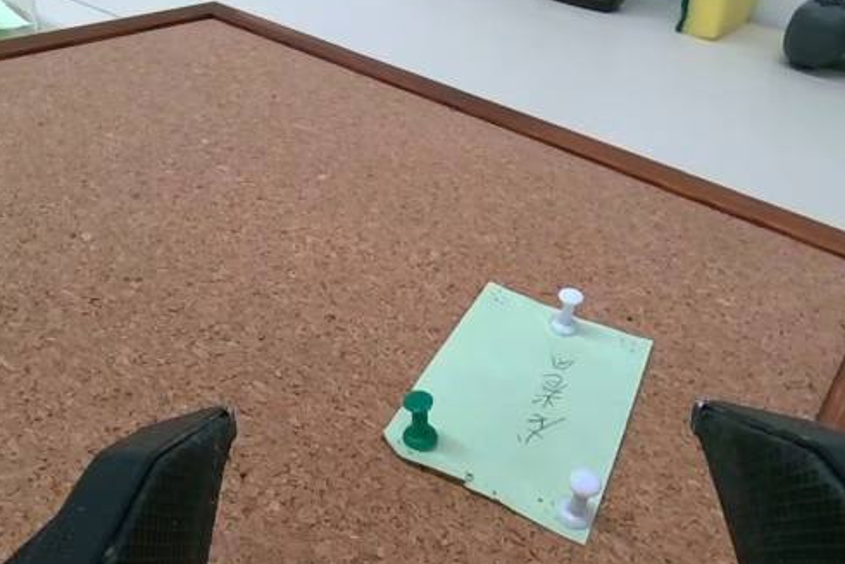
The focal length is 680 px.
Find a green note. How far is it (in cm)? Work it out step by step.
Location: (525, 407)
Edge pixels: (440, 350), (621, 439)
Size in pixels = sqrt((621 - 440)^2 + (439 - 350)^2) = 202 px
True size: about 5.1 cm
Depth = focal length * true size / size in pixels = 680 * 5.1 / 202 = 17.2 cm
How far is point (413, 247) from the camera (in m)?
0.222
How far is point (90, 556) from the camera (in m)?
0.063
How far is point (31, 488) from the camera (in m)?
0.139
